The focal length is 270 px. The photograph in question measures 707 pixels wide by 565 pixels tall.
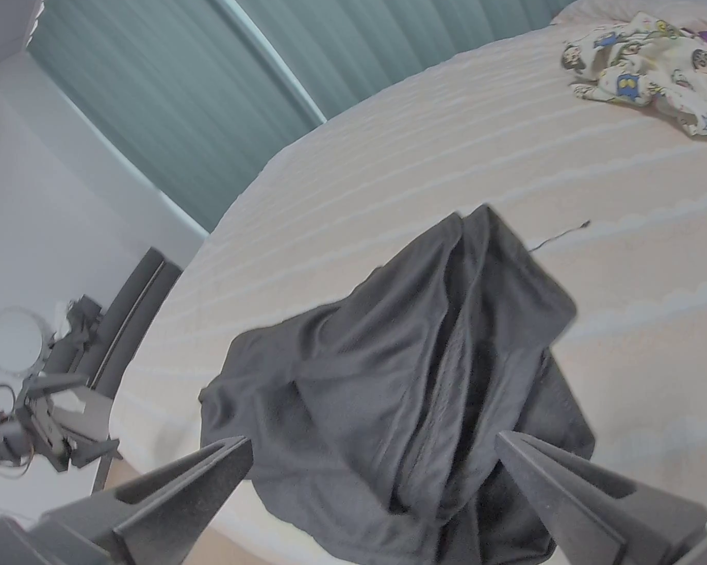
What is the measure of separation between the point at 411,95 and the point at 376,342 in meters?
0.826

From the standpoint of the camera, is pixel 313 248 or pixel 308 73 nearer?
pixel 313 248

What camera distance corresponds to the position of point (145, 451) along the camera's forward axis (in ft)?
1.038

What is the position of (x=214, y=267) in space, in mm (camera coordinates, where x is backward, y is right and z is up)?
(-641, -354, 41)

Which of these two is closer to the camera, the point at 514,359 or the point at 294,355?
the point at 514,359

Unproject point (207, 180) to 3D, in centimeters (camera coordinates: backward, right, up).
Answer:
(-194.5, -117.1, 82.7)

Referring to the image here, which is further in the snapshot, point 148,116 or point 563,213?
point 148,116

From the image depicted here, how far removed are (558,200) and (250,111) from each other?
1.858 meters

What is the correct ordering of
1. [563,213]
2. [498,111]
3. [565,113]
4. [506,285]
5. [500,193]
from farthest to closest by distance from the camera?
1. [498,111]
2. [565,113]
3. [500,193]
4. [563,213]
5. [506,285]

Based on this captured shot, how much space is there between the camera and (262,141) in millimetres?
1664

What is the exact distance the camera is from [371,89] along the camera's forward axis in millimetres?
1331

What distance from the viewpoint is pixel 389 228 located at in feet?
1.009

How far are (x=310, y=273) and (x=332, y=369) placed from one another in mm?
180

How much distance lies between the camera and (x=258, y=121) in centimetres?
155.6

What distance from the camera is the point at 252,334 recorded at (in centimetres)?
26.3

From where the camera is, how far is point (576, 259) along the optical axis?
0.156m

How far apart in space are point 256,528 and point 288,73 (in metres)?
1.826

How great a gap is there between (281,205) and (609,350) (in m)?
0.649

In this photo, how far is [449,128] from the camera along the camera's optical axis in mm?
408

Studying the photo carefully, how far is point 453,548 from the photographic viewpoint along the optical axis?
84mm

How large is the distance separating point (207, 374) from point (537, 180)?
1.531ft

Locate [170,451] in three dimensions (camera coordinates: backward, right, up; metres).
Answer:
(-0.279, -0.251, -0.221)

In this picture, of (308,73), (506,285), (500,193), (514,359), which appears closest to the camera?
(514,359)
